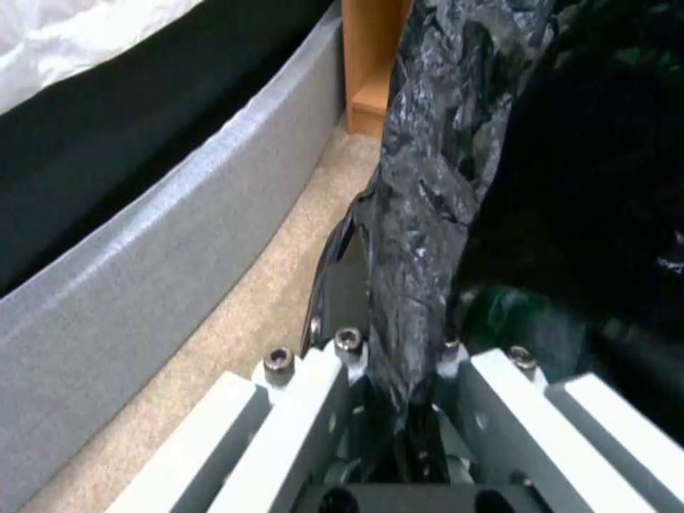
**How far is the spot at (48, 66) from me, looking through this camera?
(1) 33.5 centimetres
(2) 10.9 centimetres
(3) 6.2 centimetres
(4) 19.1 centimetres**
(1) 33.5 centimetres

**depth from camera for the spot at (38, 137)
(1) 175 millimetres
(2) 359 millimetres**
(2) 359 millimetres

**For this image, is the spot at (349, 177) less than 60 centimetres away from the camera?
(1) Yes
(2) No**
(2) No

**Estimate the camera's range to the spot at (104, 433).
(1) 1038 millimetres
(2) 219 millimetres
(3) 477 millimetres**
(3) 477 millimetres

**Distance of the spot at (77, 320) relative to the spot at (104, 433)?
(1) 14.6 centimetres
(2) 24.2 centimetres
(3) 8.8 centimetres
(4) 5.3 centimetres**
(1) 14.6 centimetres

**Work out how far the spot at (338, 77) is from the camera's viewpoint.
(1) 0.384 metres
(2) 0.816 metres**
(2) 0.816 metres

